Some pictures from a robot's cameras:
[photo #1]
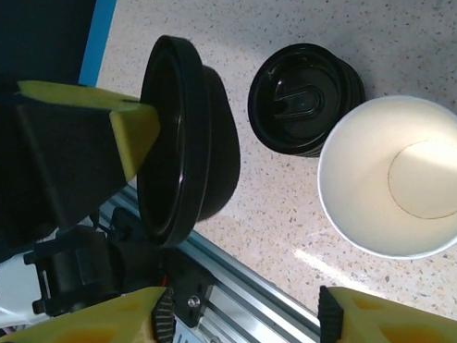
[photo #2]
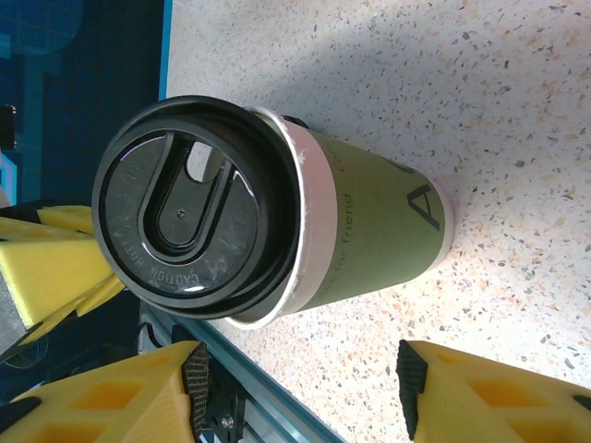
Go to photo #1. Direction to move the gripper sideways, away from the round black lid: left.
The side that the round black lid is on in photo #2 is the left.
